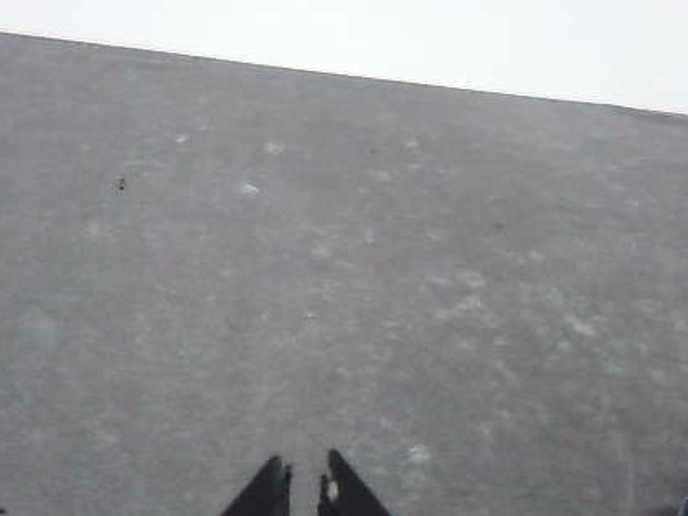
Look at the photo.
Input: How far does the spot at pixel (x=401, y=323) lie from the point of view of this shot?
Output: About 14.8 in.
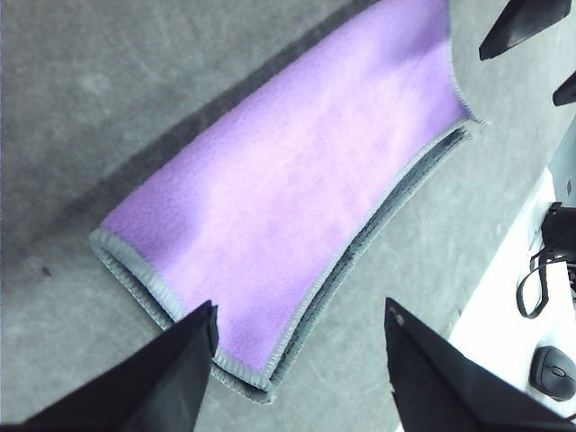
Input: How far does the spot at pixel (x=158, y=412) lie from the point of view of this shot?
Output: About 3.3 in.
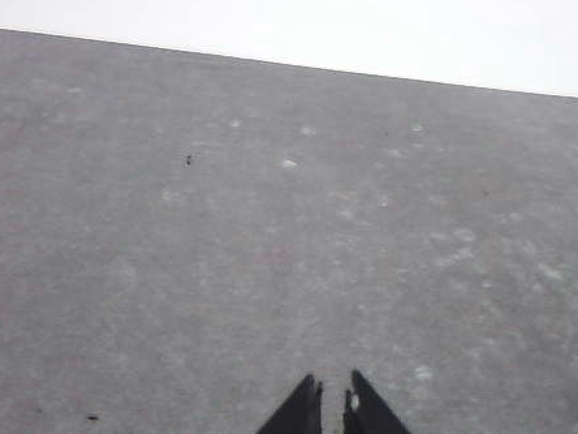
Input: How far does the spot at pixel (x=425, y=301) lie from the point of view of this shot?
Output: About 13.5 in.
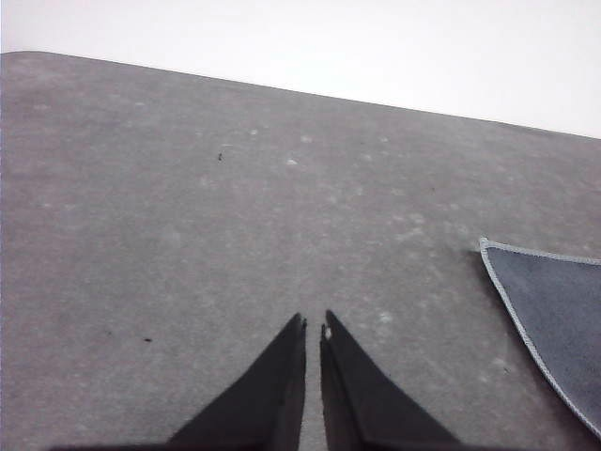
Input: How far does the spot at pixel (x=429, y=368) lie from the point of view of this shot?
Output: About 10.5 in.
